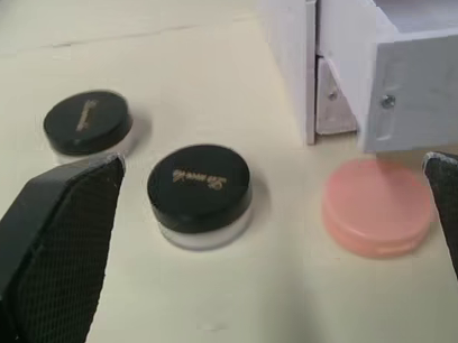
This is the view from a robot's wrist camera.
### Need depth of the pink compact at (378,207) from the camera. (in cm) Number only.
21.8

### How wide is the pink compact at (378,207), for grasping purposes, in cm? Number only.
5.2

